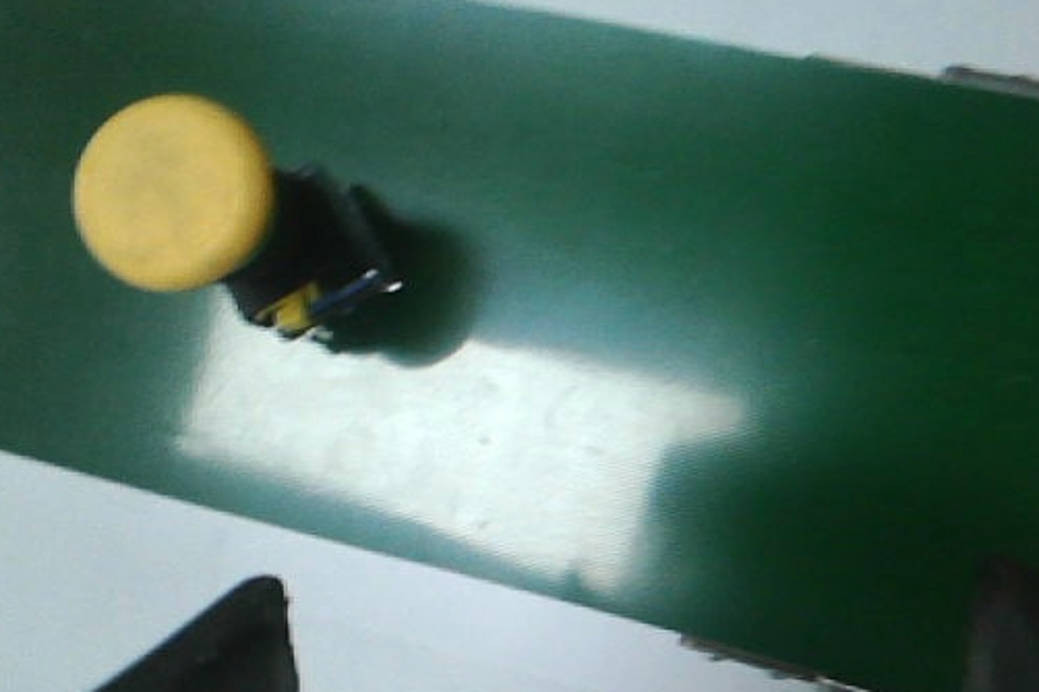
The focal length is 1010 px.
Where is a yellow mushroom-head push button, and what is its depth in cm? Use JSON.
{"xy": [183, 204], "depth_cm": 18.4}
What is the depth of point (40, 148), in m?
0.273
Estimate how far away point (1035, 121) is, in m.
0.244
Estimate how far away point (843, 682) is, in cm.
23.6
